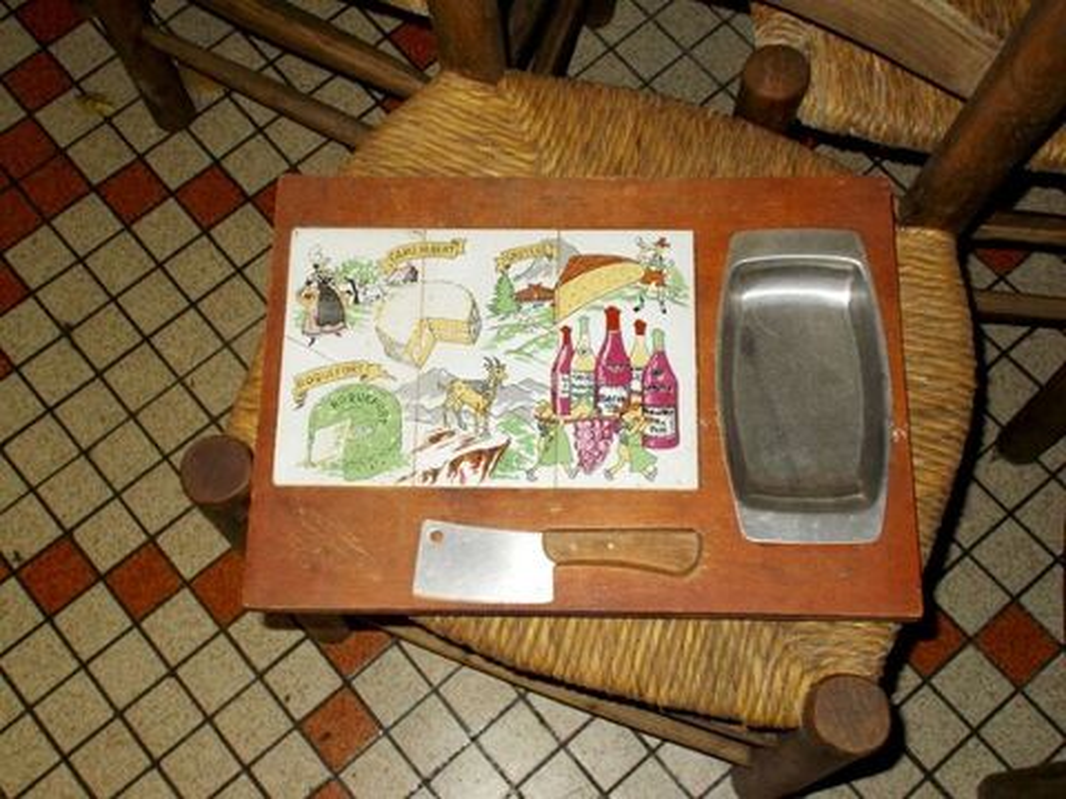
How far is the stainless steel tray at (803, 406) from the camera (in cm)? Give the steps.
Edge pixels: (805, 230), (803, 545)
Physical span ≈ 19.3 cm
Span in pixels = √((805 − 803)² + (545 − 230)²) = 315 px
Focal length ≈ 1350 px
Depth = focal length × physical span ÷ span in pixels = 1350 × 19.3 ÷ 315 = 82.7 cm
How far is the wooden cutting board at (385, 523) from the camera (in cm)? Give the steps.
Edge pixels: (260, 396), (908, 396)
Physical span ≈ 36.1 cm
Span in pixels = 908 − 260 = 648 px
Depth = focal length × physical span ÷ span in pixels = 1350 × 36.1 ÷ 648 = 75.2 cm
